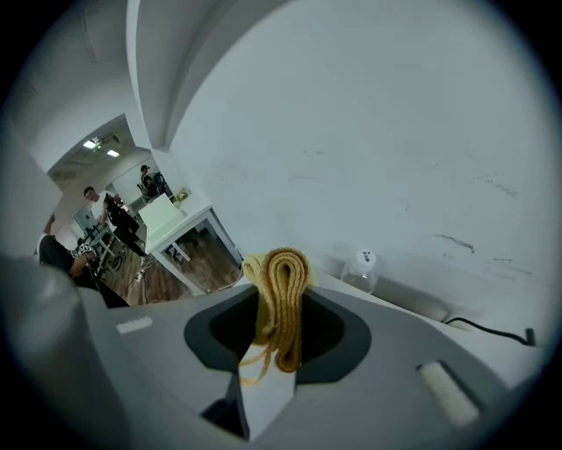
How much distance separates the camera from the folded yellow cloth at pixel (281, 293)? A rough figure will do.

82mm

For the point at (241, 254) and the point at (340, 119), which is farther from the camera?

The point at (241, 254)

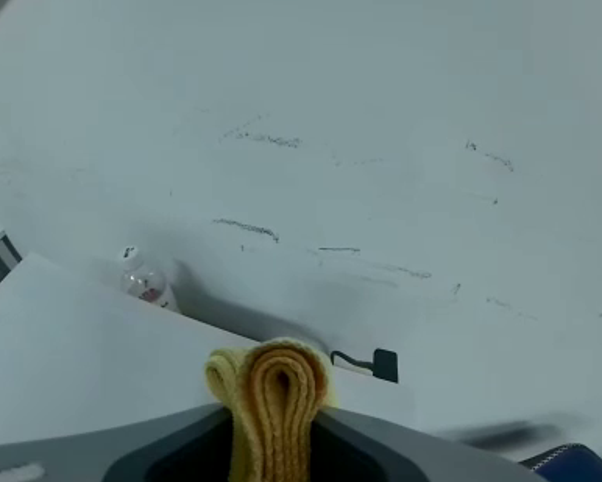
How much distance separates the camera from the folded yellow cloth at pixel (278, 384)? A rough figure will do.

76mm

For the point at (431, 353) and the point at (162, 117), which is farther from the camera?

The point at (431, 353)

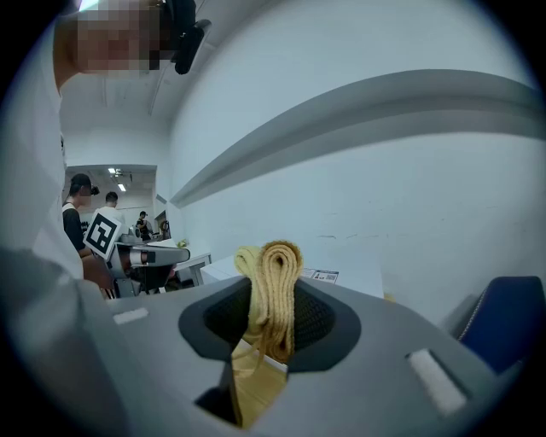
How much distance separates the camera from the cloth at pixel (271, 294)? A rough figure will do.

81mm

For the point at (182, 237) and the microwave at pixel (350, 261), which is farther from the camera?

The point at (182, 237)

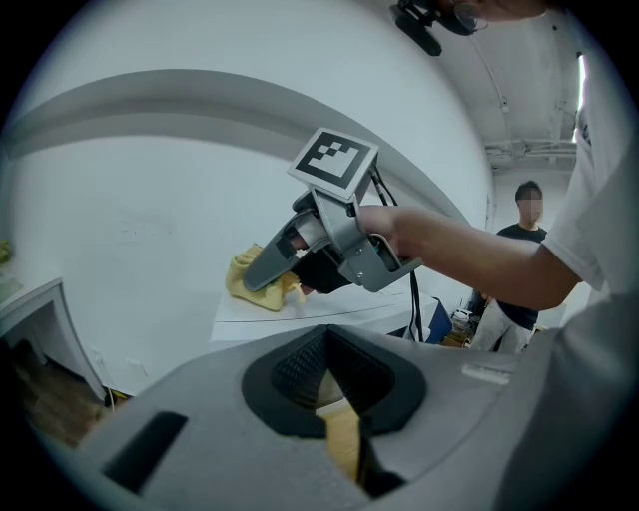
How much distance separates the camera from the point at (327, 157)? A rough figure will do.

119mm

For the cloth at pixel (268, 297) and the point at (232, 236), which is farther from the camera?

The point at (232, 236)

